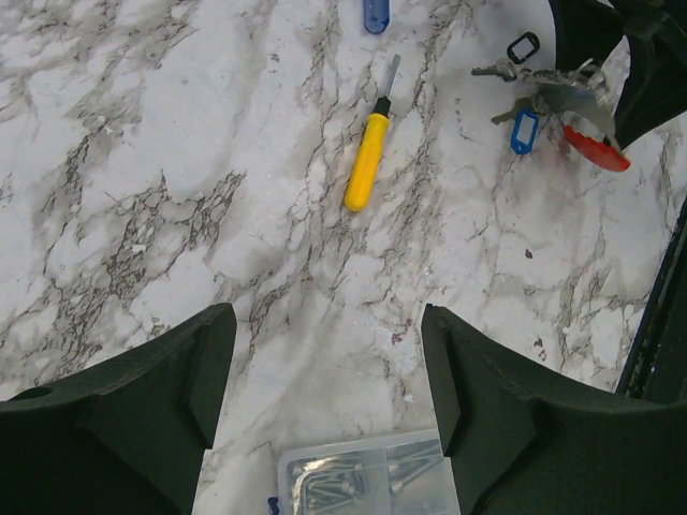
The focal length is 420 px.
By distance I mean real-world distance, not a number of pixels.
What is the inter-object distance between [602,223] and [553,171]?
0.074 meters

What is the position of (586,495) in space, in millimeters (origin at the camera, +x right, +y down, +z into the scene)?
(32, 31, 55)

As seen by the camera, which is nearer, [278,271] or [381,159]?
[278,271]

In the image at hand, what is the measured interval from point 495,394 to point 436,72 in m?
0.368

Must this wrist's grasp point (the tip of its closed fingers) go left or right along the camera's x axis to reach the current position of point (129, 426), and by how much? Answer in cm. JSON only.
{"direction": "left", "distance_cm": 3.4}

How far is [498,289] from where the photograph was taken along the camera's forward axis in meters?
0.363

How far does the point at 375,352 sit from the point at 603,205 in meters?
0.286

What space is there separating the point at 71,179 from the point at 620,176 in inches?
19.51

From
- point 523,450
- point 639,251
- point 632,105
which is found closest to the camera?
point 523,450

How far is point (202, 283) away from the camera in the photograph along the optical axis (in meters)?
0.291

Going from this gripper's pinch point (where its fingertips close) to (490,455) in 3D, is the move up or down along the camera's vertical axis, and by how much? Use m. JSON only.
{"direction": "down", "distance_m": 0.020}

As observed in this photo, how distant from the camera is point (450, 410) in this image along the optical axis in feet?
0.375

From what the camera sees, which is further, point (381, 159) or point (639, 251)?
point (639, 251)

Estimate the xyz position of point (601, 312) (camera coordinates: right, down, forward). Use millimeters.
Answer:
(240, 47, 394)

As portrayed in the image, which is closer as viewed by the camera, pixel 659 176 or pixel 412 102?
pixel 412 102

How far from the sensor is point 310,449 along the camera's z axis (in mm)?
272

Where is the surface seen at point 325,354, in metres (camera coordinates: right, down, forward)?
(-0.016, 0.067, 0.308)

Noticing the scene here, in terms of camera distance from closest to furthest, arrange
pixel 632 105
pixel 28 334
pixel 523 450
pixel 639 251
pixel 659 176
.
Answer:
pixel 523 450
pixel 28 334
pixel 632 105
pixel 639 251
pixel 659 176

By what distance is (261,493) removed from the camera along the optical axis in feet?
0.915

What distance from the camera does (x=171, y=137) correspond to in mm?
302

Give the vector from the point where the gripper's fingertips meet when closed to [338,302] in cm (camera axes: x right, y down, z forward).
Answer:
(0.0, 1.1, 16.9)

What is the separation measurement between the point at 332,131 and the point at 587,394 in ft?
0.999

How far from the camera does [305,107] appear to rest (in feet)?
1.110

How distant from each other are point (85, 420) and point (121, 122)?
0.938ft

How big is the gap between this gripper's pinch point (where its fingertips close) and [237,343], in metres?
0.162

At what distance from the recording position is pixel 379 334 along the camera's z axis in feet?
1.061

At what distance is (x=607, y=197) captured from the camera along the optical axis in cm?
42.2
